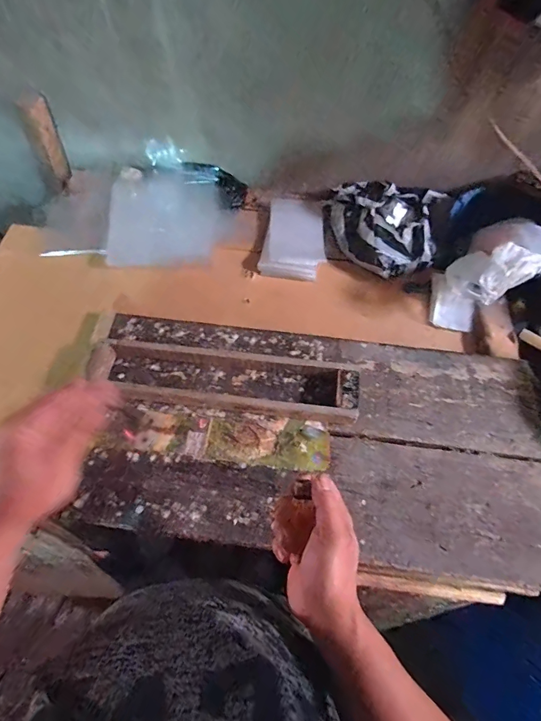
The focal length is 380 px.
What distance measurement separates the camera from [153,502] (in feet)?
1.800

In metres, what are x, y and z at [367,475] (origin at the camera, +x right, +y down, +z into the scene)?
(0.146, 0.173, 0.571)

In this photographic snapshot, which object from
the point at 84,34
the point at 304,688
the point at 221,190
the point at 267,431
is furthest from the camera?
the point at 221,190

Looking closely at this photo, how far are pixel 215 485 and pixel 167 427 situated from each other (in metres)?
0.119

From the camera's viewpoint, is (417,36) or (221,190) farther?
(221,190)

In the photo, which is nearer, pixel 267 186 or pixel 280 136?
pixel 280 136

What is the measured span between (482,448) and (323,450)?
0.807 ft

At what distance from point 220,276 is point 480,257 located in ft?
1.622

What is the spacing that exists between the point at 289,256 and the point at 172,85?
1.275ft

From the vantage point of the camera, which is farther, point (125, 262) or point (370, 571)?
point (125, 262)

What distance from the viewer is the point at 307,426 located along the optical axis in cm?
59.3

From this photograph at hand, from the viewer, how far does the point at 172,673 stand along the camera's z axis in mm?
274

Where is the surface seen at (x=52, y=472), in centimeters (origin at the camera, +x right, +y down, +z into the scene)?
(-18.4, 9.5, 32.3)

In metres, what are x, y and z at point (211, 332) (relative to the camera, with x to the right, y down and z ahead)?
(-0.105, -0.050, 0.682)

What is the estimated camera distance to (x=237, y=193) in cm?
86.1

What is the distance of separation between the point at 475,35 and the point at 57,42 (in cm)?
69.9

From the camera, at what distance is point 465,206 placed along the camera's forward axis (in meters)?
0.793

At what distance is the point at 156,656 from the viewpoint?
11.37 inches

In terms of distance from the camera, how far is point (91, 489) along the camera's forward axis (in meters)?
0.551

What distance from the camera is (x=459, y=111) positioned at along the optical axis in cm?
67.9

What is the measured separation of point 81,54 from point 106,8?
0.110 meters

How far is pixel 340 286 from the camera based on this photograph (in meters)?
0.754

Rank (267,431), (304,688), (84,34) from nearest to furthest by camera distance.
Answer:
(304,688), (267,431), (84,34)
